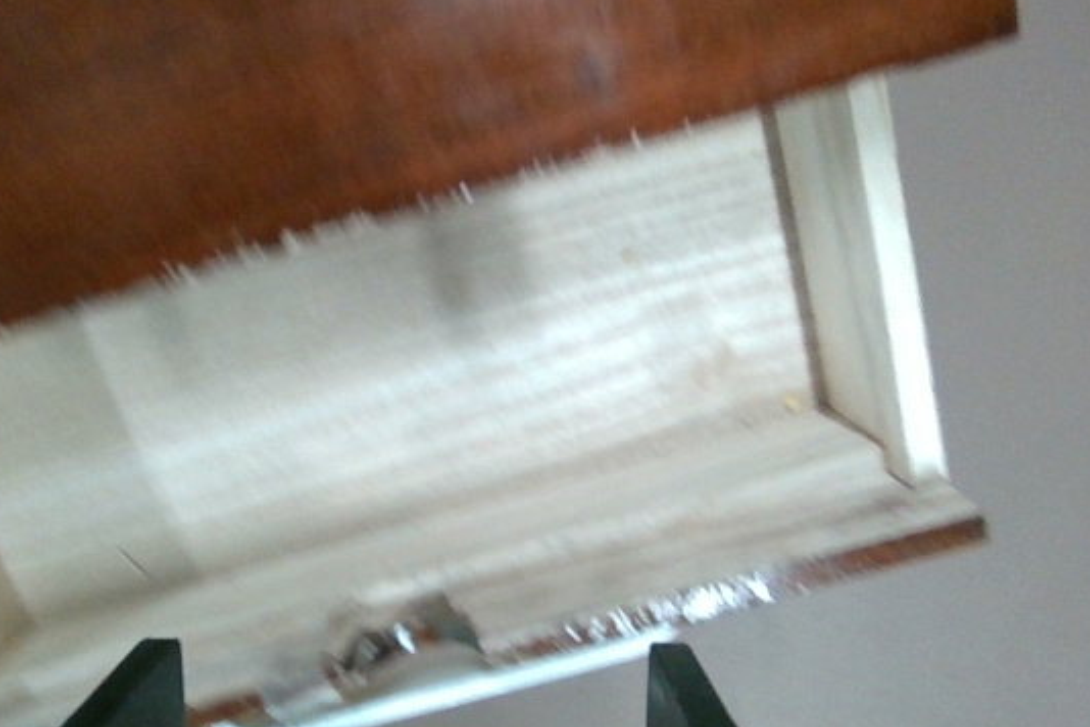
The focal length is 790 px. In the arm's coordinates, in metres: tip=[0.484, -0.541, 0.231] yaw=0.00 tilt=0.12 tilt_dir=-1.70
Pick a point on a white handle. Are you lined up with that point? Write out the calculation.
White handle: at (419, 687)
Going straight down, the gripper lands at: (442, 488)
Gap right in the image: about -0.005 m
Gap up in the image: about -0.039 m
Image right, in the arm's axes = (cos(yaw), sin(yaw)) = (cos(0.00), sin(0.00)) = (1.000, 0.000)
Image up, in the arm's axes = (-sin(yaw), cos(yaw)) = (0.000, 1.000)
Move = gap right * image right + gap up * image up = -0.005 * (1.000, 0.000) + (-0.039) * (0.000, 1.000) = (-0.005, -0.039) m
Target = tip + move = (0.484, -0.541) + (-0.005, -0.039) = (0.479, -0.580) m
Length of the move = sqrt((-0.005)^2 + (-0.039)^2) = 0.039 m
Lined up (within 0.02 m)? 0.039 >= 0.02, so no
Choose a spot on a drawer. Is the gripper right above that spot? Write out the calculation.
Drawer: at (419, 435)
Going straight down, the gripper lands at: (442, 488)
Gap right in the image: about -0.008 m
Gap up in the image: about 0.020 m
Image right, in the arm's axes = (cos(yaw), sin(yaw)) = (cos(0.00), sin(0.00)) = (1.000, 0.000)
Image up, in the arm's axes = (-sin(yaw), cos(yaw)) = (0.000, 1.000)
Move = gap right * image right + gap up * image up = -0.008 * (1.000, 0.000) + 0.020 * (0.000, 1.000) = (-0.008, 0.020) m
Target = tip + move = (0.484, -0.541) + (-0.008, 0.020) = (0.476, -0.521) m
Length of the move = sqrt((-0.008)^2 + 0.020^2) = 0.022 m
Lined up (within 0.02 m)? 0.022 >= 0.02, so no
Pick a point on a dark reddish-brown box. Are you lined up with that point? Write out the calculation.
Dark reddish-brown box: at (317, 68)
Going straight down, the gripper lands at: (442, 488)
Gap right in the image: about -0.019 m
Gap up in the image: about 0.126 m
Image right, in the arm's axes = (cos(yaw), sin(yaw)) = (cos(0.00), sin(0.00)) = (1.000, 0.000)
Image up, in the arm's axes = (-sin(yaw), cos(yaw)) = (0.000, 1.000)
Move = gap right * image right + gap up * image up = -0.019 * (1.000, 0.000) + 0.126 * (0.000, 1.000) = (-0.019, 0.126) m
Target = tip + move = (0.484, -0.541) + (-0.019, 0.126) = (0.465, -0.415) m
Length of the move = sqrt((-0.019)^2 + 0.126^2) = 0.127 m
Lined up (within 0.02 m)? 0.127 >= 0.02, so no
